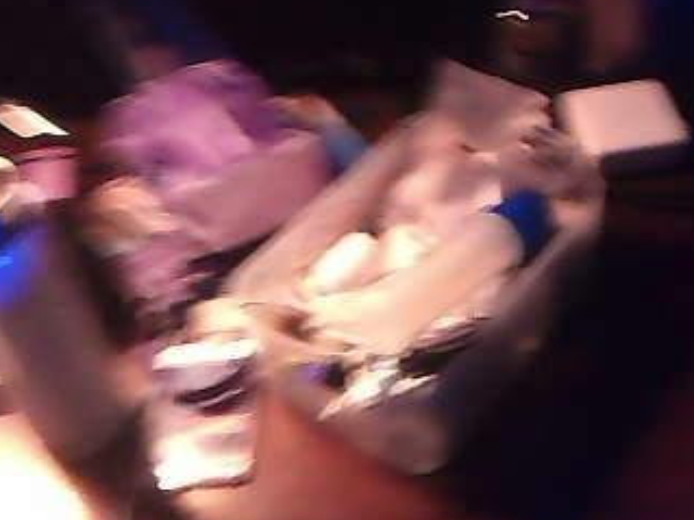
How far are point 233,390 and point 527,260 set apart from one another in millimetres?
210

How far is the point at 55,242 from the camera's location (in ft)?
1.831

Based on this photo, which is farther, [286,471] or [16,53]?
[16,53]

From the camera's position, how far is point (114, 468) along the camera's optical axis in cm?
63.8

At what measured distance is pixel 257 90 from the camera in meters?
0.759

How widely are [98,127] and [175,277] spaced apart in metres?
0.213

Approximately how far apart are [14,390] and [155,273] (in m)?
0.164

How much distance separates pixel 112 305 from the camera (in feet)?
2.393

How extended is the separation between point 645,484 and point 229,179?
0.334 meters

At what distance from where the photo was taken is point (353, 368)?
1.784 feet

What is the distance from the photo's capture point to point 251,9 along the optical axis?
94.2 cm

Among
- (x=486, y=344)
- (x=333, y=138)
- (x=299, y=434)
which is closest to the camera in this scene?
(x=486, y=344)

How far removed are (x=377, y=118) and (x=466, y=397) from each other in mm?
319

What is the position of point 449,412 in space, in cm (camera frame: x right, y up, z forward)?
(5.9, -8.8, 56.9)

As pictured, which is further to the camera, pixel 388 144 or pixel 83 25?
pixel 83 25

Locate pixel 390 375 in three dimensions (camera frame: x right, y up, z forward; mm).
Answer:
(24, -63, 540)

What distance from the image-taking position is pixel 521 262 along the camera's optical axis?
594mm

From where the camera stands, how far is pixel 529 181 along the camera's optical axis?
64.2cm

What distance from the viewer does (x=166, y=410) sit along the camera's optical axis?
2.169ft

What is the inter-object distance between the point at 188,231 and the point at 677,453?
372 mm

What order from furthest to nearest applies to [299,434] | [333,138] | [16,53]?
[16,53] → [333,138] → [299,434]

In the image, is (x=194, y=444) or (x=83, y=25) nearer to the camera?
(x=194, y=444)

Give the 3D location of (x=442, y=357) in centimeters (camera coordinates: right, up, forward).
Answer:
(5.3, -5.4, 54.5)
